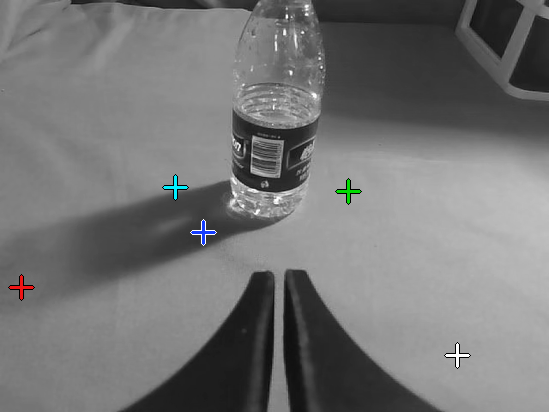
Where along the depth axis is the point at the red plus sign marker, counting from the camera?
25.7 cm
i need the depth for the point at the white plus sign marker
24.3 cm
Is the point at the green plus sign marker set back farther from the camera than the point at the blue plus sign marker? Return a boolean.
True
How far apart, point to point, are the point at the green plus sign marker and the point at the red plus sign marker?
24.0 cm
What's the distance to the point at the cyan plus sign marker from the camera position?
33.8 cm
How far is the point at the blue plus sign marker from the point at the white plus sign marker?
17.8 cm
